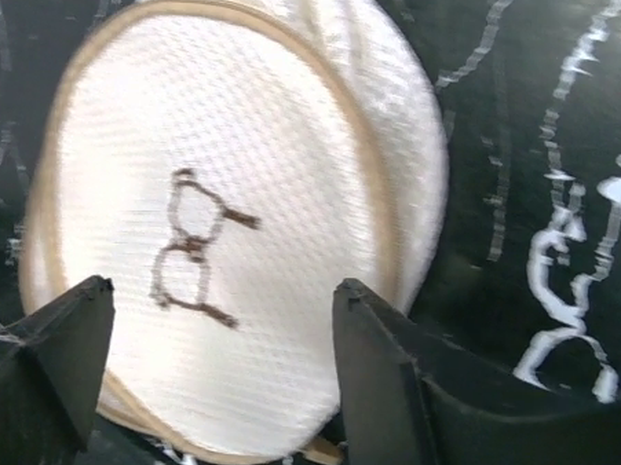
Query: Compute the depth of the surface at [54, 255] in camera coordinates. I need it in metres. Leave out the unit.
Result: 0.251
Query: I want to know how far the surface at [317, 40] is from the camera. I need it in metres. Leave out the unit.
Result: 0.181
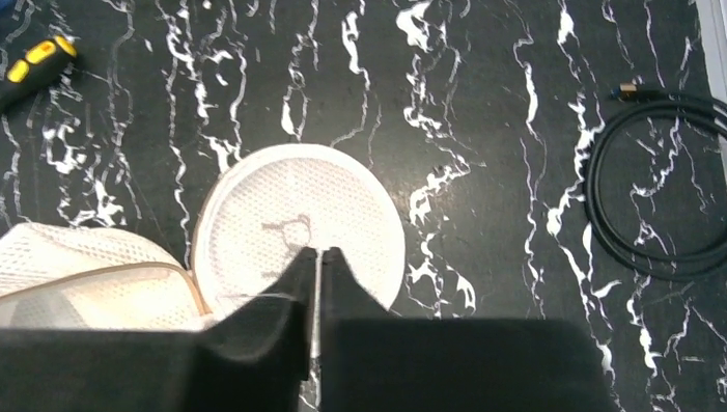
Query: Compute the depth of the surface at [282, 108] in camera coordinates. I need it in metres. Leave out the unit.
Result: 0.361
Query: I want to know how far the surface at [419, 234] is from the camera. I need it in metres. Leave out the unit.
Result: 0.355
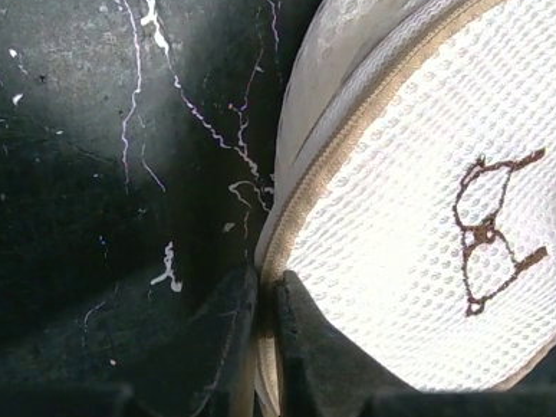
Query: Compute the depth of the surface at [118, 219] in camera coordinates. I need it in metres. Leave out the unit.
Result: 0.149
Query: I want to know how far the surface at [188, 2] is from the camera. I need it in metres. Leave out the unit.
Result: 0.137
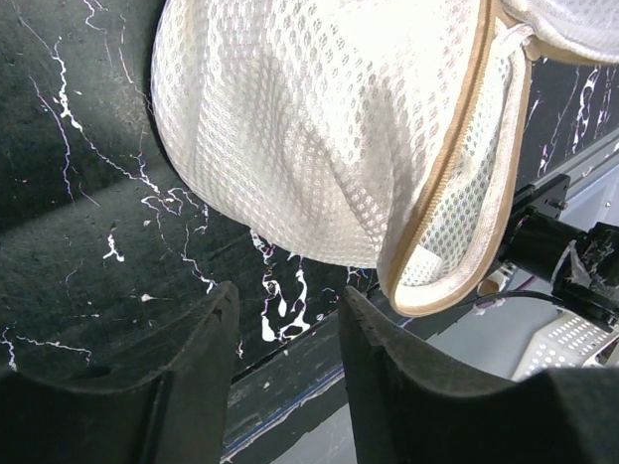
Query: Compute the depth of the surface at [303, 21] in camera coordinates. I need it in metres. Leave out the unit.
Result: 0.131
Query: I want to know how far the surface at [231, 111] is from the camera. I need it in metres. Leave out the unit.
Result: 0.160
